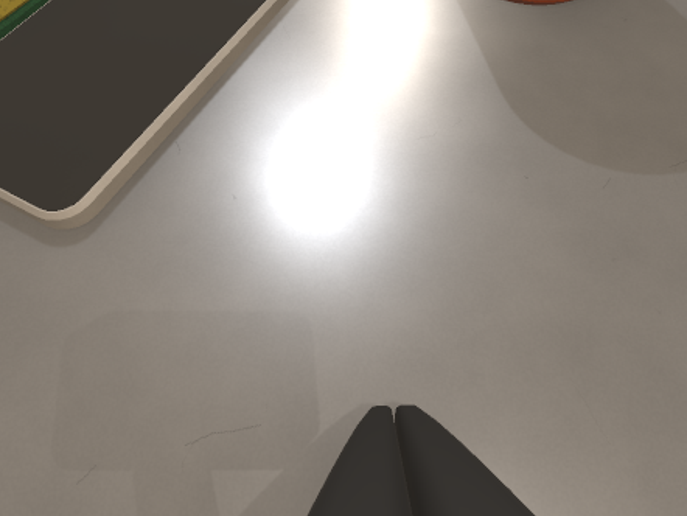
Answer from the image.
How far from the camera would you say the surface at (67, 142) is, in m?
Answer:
0.143 m.
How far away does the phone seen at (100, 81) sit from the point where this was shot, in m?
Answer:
0.155 m.
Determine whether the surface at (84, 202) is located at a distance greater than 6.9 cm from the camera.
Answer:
Yep.
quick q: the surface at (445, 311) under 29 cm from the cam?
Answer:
Yep.
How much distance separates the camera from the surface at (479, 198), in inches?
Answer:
5.7 in.
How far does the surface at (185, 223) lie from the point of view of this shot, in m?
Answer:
0.140 m.
